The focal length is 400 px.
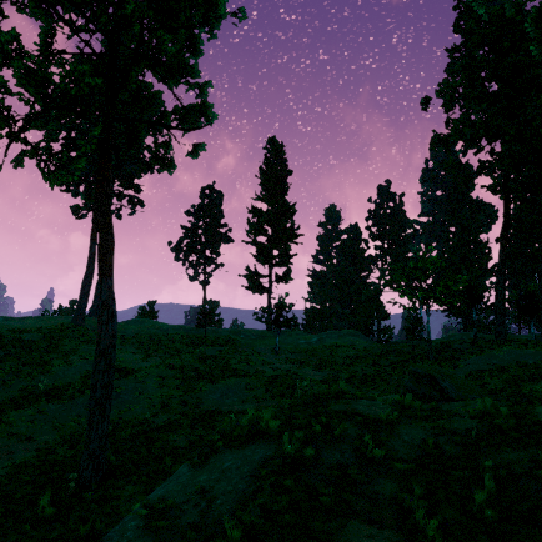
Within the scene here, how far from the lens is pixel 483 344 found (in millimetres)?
27765

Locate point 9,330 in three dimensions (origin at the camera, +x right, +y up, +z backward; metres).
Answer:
(-20.64, -4.73, -33.13)

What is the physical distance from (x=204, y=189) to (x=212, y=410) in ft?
152

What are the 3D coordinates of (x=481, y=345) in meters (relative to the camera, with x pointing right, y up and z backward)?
(14.86, -5.26, -27.34)

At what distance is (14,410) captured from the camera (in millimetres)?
18841

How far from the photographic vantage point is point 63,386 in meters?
21.9

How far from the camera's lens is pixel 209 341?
3578cm

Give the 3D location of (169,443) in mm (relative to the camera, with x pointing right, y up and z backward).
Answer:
(-3509, -6054, -14295)

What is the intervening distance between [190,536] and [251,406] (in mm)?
12716

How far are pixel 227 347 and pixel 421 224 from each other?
50.7 m

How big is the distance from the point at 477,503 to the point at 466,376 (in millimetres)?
14820

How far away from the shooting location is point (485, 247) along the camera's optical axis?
61.5 metres

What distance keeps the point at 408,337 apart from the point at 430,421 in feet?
200

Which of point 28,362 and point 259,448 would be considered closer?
point 259,448

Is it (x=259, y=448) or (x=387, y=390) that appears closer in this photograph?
(x=259, y=448)

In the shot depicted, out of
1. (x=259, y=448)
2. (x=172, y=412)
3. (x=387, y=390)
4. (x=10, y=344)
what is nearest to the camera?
(x=259, y=448)

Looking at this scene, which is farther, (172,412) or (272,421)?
(172,412)

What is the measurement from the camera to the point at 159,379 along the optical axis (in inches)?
870

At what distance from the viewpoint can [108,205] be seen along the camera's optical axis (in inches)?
501

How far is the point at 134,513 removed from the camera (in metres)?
7.59

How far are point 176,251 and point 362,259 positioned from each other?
1145 inches

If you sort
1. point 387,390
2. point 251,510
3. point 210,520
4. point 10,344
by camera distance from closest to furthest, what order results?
point 251,510, point 210,520, point 387,390, point 10,344

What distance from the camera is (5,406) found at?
1973 centimetres
